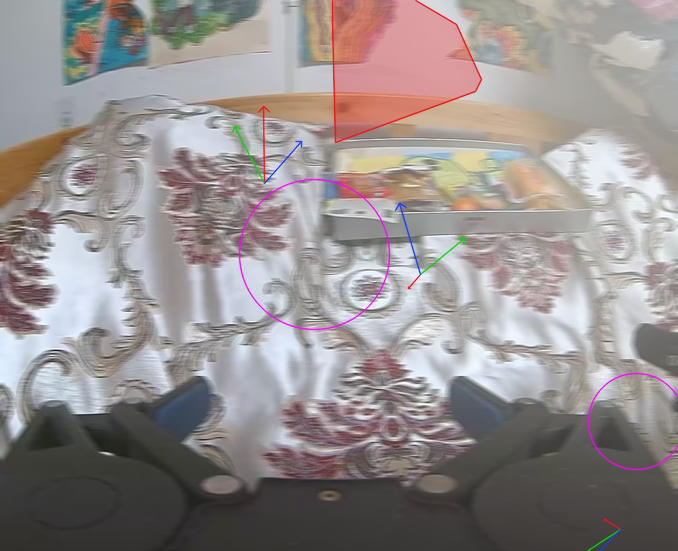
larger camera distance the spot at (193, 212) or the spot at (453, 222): The spot at (453, 222)
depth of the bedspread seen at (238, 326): 310 millimeters
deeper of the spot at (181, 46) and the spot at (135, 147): The spot at (181, 46)
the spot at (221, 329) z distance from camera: 303 millimeters
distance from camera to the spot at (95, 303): 276 millimeters
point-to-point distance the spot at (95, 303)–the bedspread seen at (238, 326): 136 millimeters
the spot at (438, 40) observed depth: 593 millimeters
